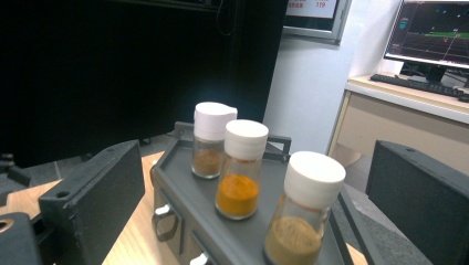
[request] Adding atmospheric haze in post, where far objects fade toward gray, which of the white lid at 316,188 or the monitor at 428,40 would keep more of its original color?
[reply] The white lid
[request] Is the white lid at 316,188 less or more of a hazard to an arm working on the right side of the view than to one on the left?
[reply] More
[request] Suppose the broad white cap at 247,131 and the monitor at 428,40 traded spots. Would the broad white cap at 247,131 then be nearer the camera than the monitor at 428,40?
[reply] No
[request] If the image were displayed upside down on a monitor, which of the monitor at 428,40 or the white lid at 316,188 would a viewer see further up the screen?
[reply] The white lid
[request] Is the x-value of the monitor at 428,40 larger than that of the white lid at 316,188 in the image?
[reply] Yes
[request] If the arm must stay on the far side of the broad white cap at 247,131 from the monitor at 428,40, which side of the broad white cap at 247,131 should it be on, left or right?
[reply] Left
